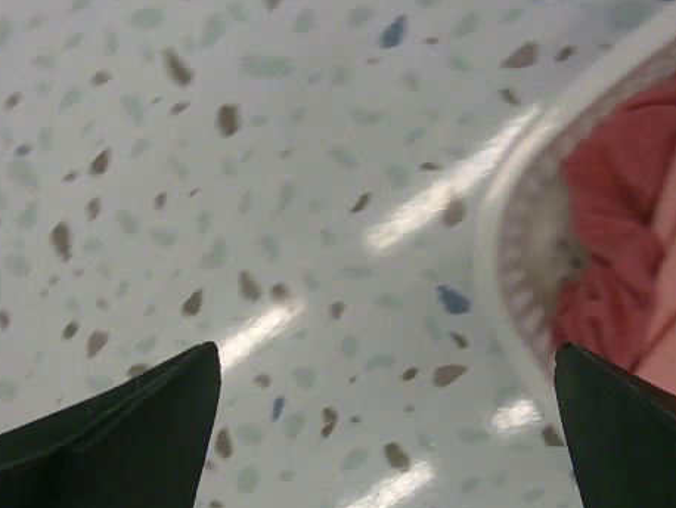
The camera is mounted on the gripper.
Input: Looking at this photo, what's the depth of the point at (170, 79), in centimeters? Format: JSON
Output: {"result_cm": 37.0}
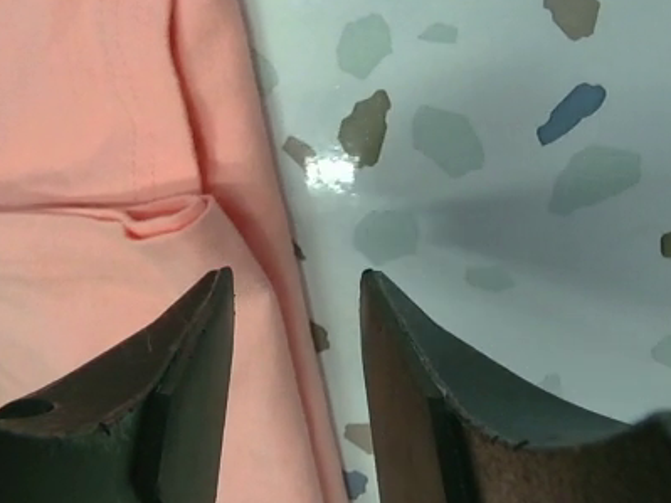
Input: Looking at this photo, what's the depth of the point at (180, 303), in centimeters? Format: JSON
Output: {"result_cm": 11.9}
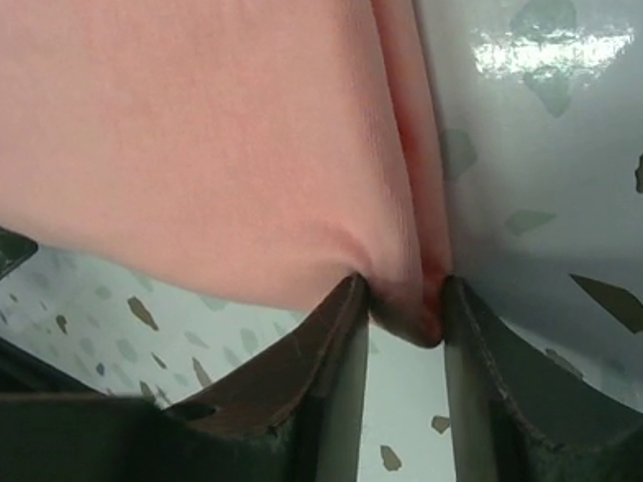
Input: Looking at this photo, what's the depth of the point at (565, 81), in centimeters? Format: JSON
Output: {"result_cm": 10.7}
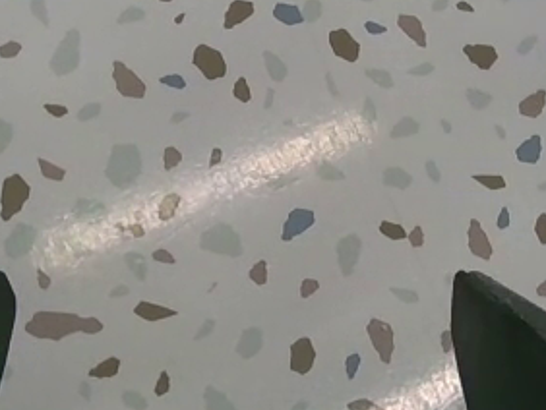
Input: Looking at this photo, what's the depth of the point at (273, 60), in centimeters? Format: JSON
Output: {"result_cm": 37.0}
